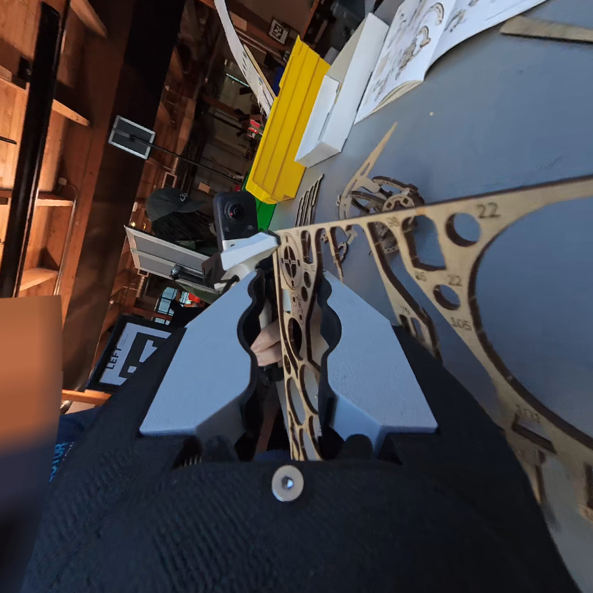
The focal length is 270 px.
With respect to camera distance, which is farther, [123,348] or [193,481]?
[123,348]

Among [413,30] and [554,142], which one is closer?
[554,142]

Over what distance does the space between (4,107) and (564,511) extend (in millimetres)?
4942

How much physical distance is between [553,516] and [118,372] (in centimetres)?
96.0

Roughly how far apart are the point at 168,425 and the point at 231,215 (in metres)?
0.251

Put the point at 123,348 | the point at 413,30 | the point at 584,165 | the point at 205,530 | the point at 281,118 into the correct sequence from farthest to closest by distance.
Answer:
the point at 123,348 → the point at 281,118 → the point at 413,30 → the point at 584,165 → the point at 205,530

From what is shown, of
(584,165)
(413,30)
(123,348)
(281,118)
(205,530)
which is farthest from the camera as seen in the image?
(123,348)

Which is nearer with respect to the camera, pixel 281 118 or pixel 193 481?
pixel 193 481

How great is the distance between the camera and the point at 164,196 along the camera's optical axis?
48.54 inches

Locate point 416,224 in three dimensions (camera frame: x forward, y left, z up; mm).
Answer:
(189, -83, 50)

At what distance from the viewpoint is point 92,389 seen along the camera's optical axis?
0.762m

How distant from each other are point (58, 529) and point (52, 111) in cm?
553.5

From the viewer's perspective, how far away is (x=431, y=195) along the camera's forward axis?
7.58 inches

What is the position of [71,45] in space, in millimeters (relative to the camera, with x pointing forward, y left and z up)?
(3610, 3044, 3397)

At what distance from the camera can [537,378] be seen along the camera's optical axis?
0.107m

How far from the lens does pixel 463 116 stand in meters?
0.188

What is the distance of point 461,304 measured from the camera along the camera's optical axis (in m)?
0.078

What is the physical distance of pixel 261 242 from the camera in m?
0.159

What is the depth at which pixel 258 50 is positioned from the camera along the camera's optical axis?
4921mm

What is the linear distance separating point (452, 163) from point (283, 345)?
16.5 cm

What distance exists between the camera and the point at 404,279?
0.195m

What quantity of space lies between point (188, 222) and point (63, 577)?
1422 mm

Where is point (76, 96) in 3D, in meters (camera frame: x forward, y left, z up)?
(3.998, 3.289, 2.992)
